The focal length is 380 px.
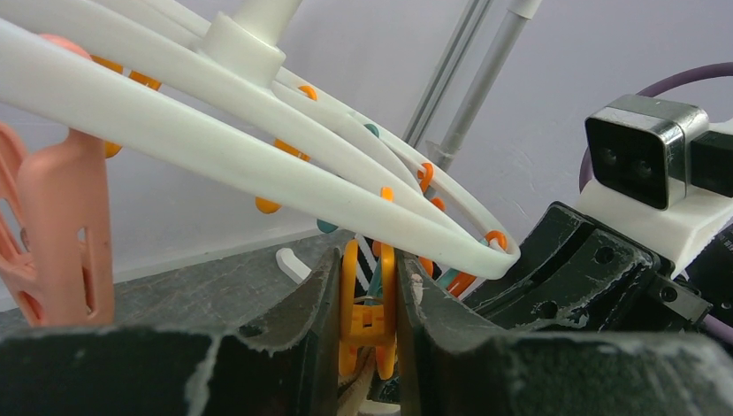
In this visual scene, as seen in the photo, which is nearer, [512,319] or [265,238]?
[512,319]

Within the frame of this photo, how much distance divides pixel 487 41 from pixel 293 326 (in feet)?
2.444

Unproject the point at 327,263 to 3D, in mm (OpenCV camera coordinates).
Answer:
(-12, 18, 123)

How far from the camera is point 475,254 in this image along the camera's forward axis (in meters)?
0.144

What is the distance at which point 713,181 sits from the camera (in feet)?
0.490

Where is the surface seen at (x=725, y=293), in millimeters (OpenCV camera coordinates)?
(174, 42, 180)

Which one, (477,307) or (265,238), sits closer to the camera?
(477,307)

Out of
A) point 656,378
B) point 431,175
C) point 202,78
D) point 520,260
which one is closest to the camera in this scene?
point 656,378

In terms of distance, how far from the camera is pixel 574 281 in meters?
0.157

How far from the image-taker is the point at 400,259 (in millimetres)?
126

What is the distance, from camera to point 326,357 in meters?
0.093

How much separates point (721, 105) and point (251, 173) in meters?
0.635

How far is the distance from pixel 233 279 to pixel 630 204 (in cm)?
58.6

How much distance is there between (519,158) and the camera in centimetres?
68.1

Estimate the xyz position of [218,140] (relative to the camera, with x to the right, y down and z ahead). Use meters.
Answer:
(-0.033, -0.015, 0.087)

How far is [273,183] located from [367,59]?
586 mm

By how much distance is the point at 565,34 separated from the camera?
59.9cm

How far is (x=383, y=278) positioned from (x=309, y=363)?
5.5 centimetres

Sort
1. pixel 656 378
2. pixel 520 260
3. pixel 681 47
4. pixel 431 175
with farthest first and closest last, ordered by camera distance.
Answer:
pixel 681 47
pixel 431 175
pixel 520 260
pixel 656 378

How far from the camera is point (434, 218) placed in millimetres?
137

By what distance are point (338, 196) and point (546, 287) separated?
0.110 metres

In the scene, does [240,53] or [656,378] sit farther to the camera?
[240,53]

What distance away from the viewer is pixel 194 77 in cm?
11.2
